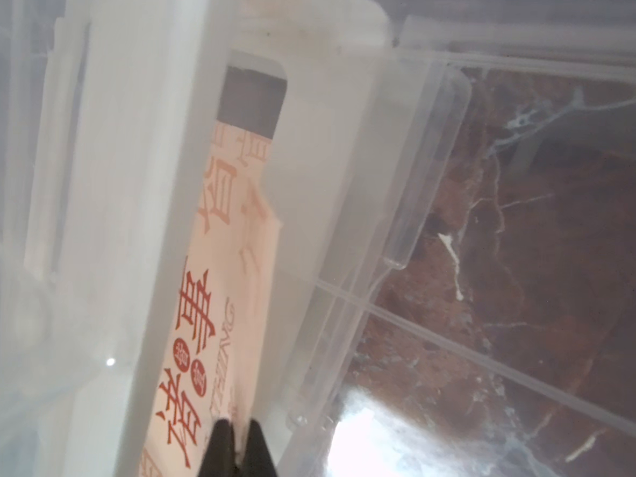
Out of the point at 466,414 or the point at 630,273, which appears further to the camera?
the point at 466,414

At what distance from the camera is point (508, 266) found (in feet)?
0.534

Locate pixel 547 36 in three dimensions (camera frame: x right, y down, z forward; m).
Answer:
(0.078, -0.067, 0.149)

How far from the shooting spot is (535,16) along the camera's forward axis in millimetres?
150

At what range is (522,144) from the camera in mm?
156

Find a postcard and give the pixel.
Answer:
(214, 293)

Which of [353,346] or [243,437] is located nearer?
[243,437]

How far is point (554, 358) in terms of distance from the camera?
0.161 meters

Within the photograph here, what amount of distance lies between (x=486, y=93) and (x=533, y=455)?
13.3 cm

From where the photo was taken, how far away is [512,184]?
159 millimetres

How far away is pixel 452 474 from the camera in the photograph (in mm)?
181

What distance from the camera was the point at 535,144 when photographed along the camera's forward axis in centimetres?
15.5

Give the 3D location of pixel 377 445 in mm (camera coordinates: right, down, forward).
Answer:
(26, 95, 193)

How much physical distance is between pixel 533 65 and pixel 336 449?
183 mm

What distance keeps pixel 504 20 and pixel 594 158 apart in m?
0.056

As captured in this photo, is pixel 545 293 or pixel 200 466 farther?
pixel 545 293

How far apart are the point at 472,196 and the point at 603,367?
7.0cm

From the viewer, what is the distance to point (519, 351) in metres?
0.165
